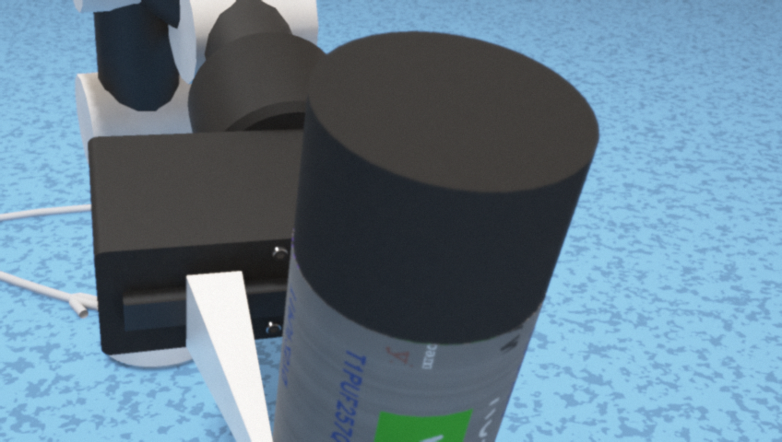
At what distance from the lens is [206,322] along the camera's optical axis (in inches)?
10.49

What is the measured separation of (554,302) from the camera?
0.60 m

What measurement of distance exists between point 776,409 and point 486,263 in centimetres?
38.9

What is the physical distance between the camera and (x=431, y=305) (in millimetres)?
179

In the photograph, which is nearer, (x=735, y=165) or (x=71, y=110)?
(x=735, y=165)

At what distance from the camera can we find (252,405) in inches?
9.91

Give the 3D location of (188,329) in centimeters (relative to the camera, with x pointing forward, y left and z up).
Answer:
(28.8, 6.4, -3.5)

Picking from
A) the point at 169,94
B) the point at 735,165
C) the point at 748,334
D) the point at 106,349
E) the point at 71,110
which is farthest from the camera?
the point at 71,110

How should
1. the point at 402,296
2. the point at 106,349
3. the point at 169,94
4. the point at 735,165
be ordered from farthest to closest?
the point at 735,165, the point at 169,94, the point at 106,349, the point at 402,296

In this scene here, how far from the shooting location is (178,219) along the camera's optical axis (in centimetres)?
28.5

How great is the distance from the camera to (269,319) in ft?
1.01

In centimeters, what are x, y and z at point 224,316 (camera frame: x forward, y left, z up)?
(26.9, 5.0, -2.8)

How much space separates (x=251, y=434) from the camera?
0.25 m

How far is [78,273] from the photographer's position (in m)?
0.63

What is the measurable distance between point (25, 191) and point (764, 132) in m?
0.73

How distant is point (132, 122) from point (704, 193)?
517 mm

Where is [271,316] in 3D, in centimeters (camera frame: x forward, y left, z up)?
(29.8, 3.9, -3.1)

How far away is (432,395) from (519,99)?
0.07 metres

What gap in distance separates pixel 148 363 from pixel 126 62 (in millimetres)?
175

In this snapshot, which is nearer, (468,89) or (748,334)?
(468,89)

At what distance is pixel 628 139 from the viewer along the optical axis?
918mm

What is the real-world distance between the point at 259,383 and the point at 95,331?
33.9cm

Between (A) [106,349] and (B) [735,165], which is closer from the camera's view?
(A) [106,349]
